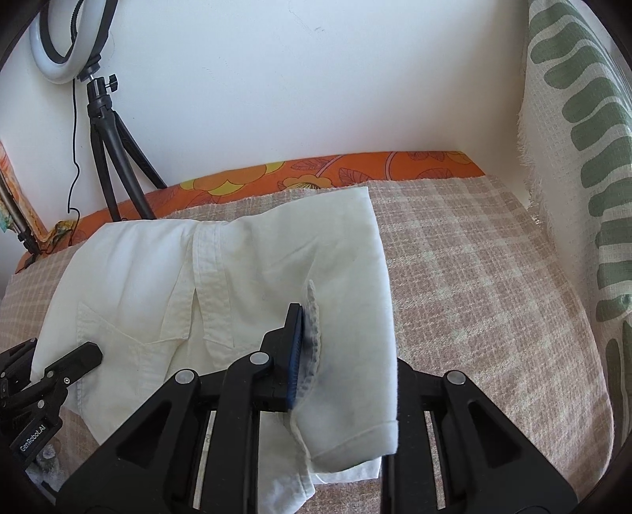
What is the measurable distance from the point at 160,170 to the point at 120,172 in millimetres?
102

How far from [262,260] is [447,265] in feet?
0.51

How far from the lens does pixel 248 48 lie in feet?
0.64

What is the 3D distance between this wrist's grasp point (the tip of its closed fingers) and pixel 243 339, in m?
0.05

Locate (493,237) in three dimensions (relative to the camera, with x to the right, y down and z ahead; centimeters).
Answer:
(18.3, -1.3, 20.8)

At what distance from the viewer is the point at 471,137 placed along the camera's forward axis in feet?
1.01

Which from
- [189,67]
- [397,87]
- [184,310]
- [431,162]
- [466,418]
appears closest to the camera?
[466,418]

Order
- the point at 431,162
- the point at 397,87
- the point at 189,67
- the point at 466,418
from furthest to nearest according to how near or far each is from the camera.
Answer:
the point at 431,162, the point at 397,87, the point at 189,67, the point at 466,418

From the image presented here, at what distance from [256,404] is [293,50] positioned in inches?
12.08

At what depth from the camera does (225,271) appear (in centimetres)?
16.0

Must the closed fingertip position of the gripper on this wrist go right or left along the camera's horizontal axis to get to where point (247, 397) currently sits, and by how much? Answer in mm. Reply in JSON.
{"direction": "left", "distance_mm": 21}

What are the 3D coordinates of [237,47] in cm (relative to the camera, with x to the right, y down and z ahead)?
(-8.9, -22.5, 19.2)

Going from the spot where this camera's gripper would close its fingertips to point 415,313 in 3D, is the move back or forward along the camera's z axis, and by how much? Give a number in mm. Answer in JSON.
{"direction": "forward", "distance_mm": 39}

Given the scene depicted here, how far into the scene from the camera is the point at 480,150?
0.33 meters

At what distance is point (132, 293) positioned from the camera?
0.14 metres

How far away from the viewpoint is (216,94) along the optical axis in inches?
9.17

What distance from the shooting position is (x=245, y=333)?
0.14 metres

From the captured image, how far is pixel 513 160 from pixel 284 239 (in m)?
0.38

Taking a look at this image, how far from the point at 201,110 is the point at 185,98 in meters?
0.03

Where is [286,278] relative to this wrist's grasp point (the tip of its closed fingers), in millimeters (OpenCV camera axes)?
(-20, -20, 16)

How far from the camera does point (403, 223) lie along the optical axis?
0.23 meters

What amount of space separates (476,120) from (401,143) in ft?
0.46

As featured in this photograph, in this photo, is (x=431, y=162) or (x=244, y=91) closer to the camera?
(x=244, y=91)

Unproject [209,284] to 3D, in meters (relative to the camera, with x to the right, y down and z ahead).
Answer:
(-0.074, 0.023, 0.154)

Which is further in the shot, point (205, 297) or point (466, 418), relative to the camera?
point (205, 297)

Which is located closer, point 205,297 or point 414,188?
point 205,297

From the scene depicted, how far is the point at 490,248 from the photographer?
0.652 feet
